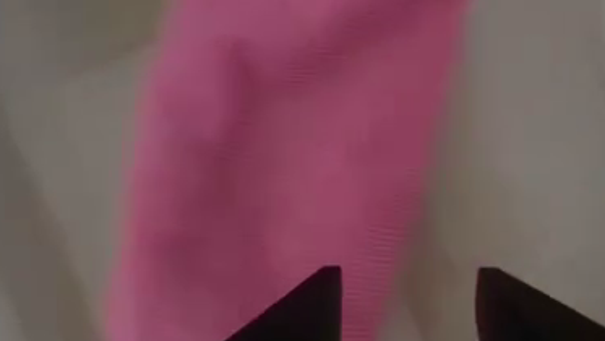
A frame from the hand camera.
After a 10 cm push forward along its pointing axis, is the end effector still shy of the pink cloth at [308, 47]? no
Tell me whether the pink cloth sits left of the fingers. yes
